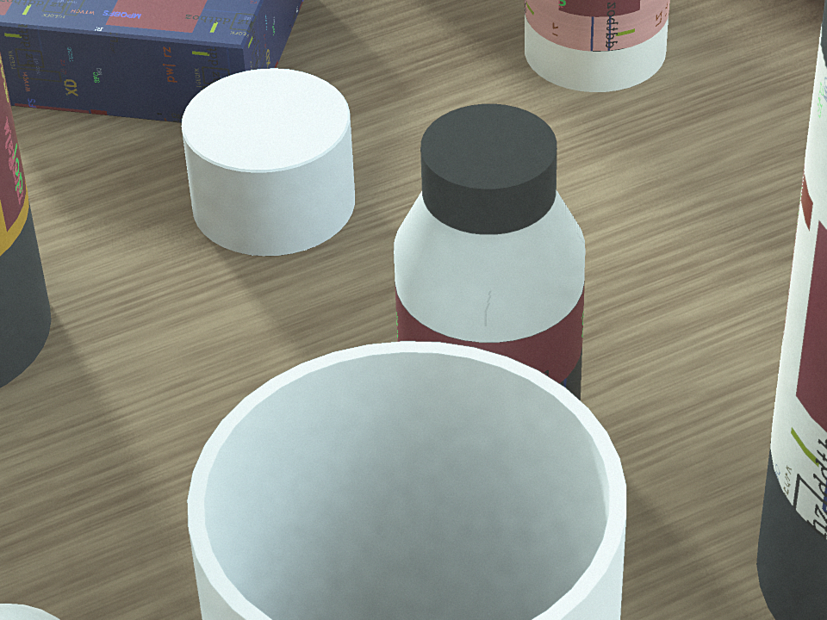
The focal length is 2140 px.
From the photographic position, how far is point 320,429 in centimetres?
42.2

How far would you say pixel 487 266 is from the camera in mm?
470

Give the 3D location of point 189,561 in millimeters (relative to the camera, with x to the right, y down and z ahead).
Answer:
(-53, 60, 509)

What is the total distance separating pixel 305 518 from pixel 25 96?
0.810 ft

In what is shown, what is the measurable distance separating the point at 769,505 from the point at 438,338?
83 mm

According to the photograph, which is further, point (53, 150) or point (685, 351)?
point (53, 150)

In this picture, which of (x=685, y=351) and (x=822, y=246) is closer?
(x=822, y=246)

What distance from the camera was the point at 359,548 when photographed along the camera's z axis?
1.478ft

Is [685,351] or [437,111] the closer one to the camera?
[685,351]

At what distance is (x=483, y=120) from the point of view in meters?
0.48

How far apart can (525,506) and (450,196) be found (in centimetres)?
7.3

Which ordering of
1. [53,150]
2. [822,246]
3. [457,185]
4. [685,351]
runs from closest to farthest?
[822,246]
[457,185]
[685,351]
[53,150]

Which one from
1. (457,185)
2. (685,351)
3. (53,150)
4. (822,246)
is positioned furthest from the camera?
(53,150)

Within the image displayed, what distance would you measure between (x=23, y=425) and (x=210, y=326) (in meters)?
0.06

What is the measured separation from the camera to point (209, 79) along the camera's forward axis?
62.0cm

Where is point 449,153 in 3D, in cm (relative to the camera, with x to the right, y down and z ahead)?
(0.8, -3.4, 46.7)

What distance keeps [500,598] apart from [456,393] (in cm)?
6.0

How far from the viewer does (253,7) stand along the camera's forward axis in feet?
2.04

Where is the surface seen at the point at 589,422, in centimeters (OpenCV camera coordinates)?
(3.3, 2.1, 39.9)

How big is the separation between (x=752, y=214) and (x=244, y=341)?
14.7cm

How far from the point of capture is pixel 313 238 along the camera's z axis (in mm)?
589

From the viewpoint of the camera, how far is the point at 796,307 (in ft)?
1.43

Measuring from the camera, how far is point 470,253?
1.541 ft
